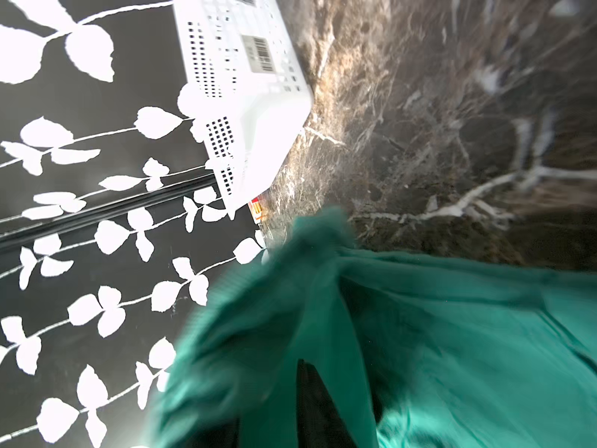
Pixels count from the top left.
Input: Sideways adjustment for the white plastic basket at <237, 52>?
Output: 2.9 cm left.
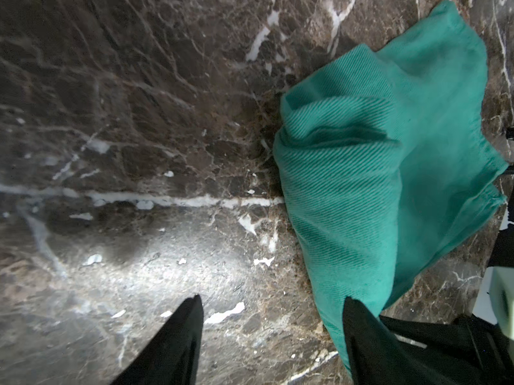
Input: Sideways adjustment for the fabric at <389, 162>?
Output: 6.1 cm right.
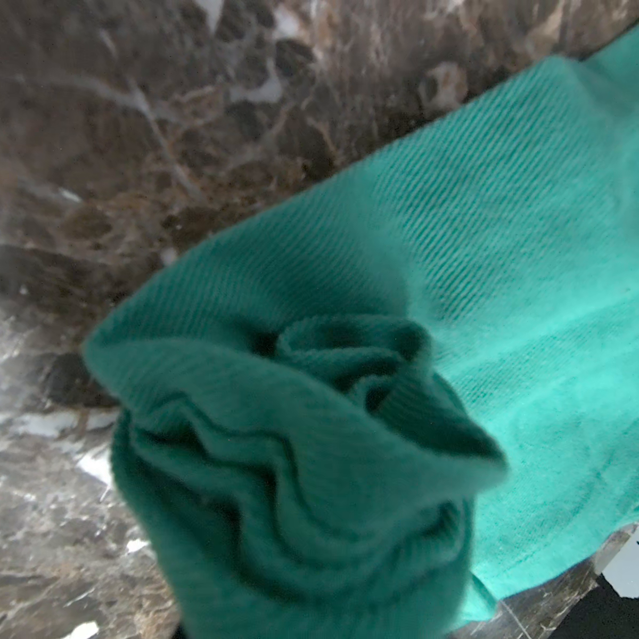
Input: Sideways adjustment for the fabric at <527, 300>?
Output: 6.9 cm right.
